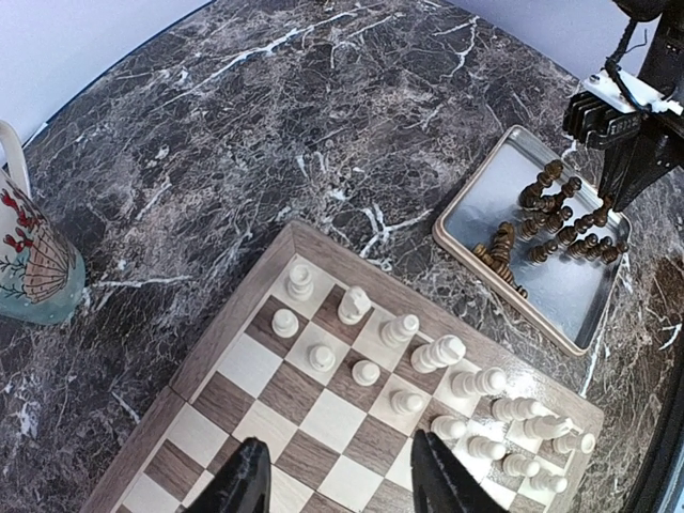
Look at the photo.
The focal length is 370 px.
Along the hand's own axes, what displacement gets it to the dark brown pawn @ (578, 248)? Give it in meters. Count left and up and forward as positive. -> (-0.221, -0.020, +0.202)
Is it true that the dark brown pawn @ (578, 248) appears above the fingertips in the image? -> yes
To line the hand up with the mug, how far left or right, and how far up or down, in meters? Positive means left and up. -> (+0.195, +0.005)
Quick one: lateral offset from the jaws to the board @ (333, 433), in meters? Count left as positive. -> +0.002
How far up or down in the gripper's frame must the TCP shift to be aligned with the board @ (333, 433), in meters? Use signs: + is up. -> -0.092
